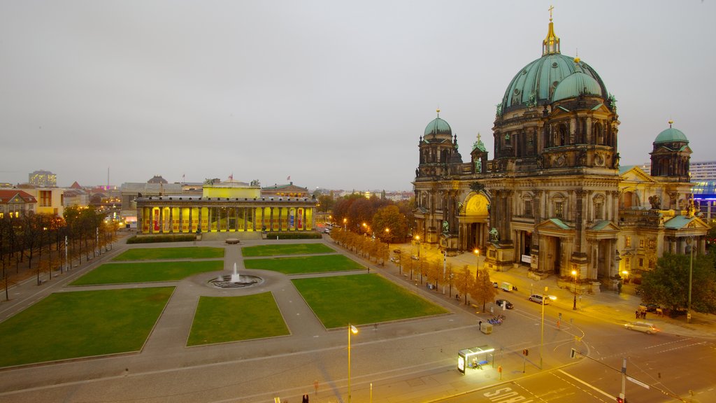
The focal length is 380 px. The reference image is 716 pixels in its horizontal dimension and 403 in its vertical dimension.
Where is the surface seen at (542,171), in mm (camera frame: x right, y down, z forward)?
(33345, -5484, 68688)

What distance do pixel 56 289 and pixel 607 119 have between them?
302ft

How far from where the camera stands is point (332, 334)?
41.2m

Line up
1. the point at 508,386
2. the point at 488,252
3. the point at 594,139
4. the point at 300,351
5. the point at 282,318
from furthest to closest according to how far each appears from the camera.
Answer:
1. the point at 488,252
2. the point at 594,139
3. the point at 282,318
4. the point at 300,351
5. the point at 508,386

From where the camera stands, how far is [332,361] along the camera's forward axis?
1379 inches

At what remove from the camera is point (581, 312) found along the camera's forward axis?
51.1m

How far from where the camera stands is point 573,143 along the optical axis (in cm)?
6350

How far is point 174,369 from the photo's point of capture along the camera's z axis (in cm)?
3288

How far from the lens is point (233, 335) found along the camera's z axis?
40.3 meters

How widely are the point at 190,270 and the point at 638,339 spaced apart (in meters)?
70.0

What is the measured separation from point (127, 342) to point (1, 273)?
5161 centimetres

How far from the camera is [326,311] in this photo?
48.8 meters

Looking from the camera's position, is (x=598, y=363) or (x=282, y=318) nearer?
(x=598, y=363)

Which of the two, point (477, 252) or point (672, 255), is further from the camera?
point (477, 252)

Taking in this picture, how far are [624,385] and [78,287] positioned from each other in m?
70.2

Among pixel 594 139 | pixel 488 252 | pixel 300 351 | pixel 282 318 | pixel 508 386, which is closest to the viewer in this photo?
pixel 508 386

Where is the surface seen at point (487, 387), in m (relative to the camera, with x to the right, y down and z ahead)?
(10.43, 14.98, 30.62)

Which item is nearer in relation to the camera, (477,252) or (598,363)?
(598,363)

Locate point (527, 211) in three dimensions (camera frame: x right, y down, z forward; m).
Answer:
(32.88, 1.97, 73.88)

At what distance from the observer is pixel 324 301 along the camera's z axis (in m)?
52.9

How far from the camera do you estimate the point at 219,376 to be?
31.8 metres

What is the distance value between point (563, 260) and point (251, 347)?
53.1m

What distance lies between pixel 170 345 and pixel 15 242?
60331mm
